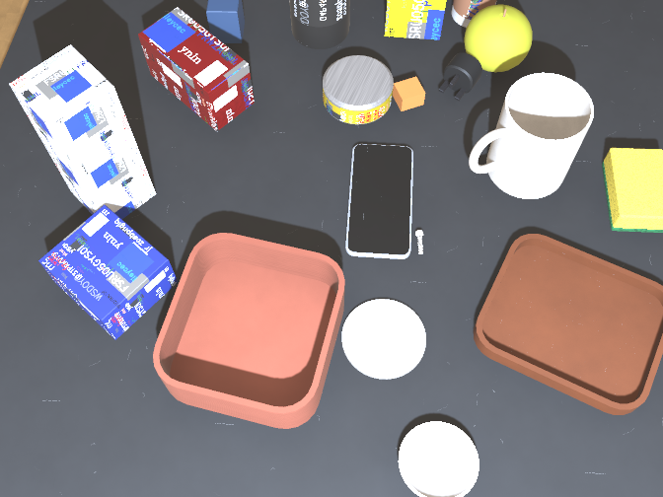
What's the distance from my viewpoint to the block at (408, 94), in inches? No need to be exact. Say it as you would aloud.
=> Thirty-six inches
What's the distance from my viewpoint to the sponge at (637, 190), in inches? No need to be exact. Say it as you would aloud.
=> Thirty-three inches
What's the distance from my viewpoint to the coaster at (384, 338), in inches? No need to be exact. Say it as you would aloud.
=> Thirty-one inches
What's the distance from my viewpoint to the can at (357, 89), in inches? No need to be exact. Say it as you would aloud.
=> Thirty-five inches
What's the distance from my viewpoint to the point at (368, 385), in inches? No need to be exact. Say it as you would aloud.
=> Thirty inches
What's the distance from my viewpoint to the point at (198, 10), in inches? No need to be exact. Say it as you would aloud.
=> Forty inches
